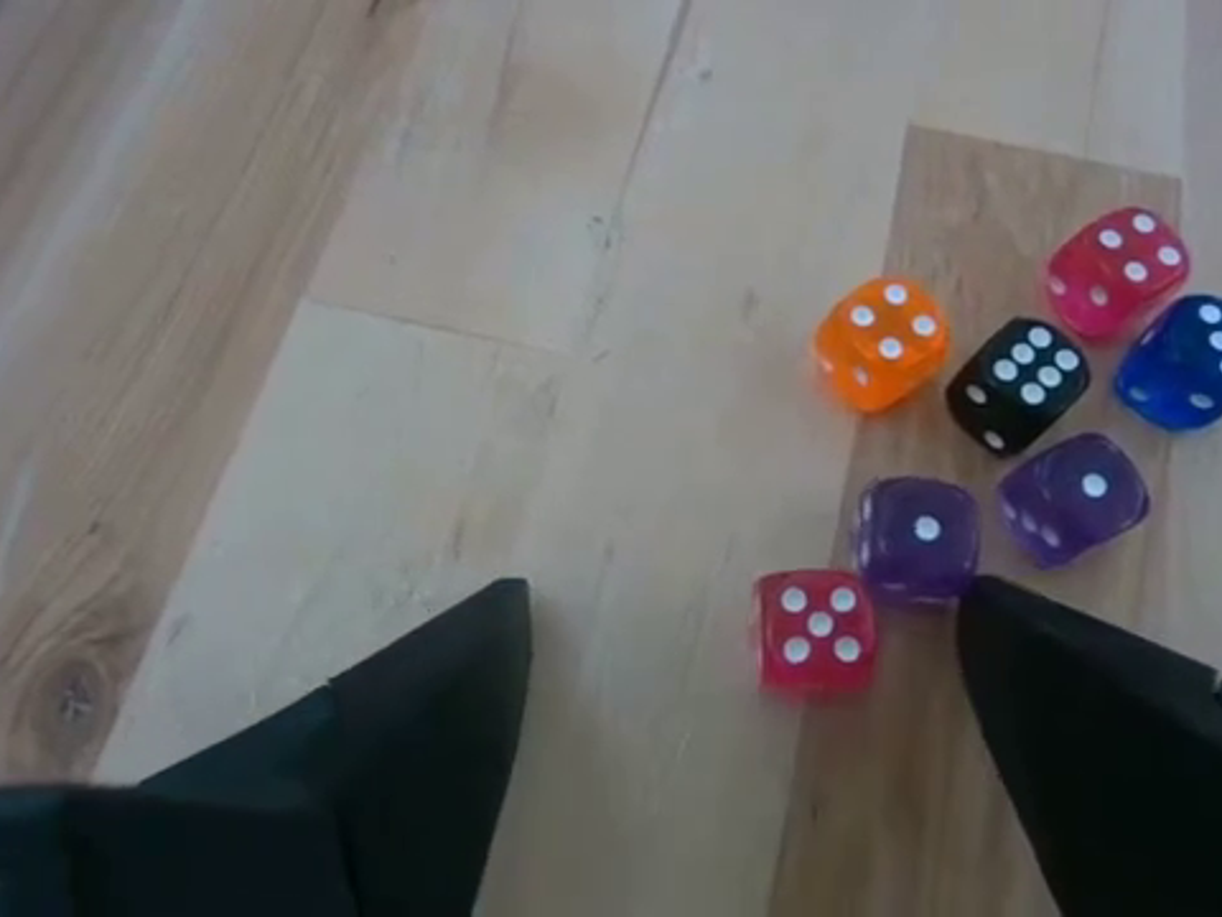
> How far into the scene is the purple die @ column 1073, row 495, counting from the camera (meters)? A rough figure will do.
I'd say 0.10 meters.
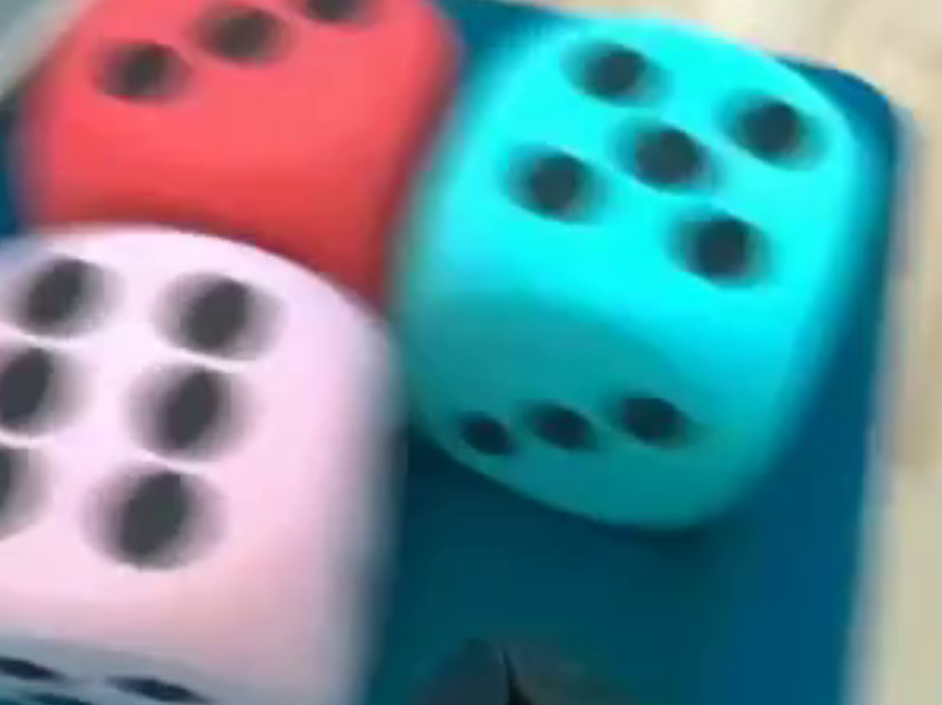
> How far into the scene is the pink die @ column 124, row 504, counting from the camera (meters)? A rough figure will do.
I'd say 0.16 meters.
